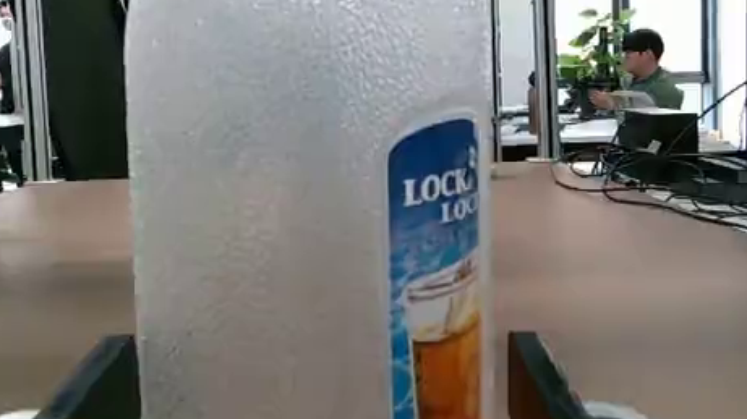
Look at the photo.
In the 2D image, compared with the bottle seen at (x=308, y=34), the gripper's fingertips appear lower.
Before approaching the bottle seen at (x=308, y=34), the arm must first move 0.002 meters to the left and 0.074 meters up.
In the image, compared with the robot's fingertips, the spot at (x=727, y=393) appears lower.
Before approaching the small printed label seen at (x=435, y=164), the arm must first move 0.023 meters to the right and 0.049 meters up.
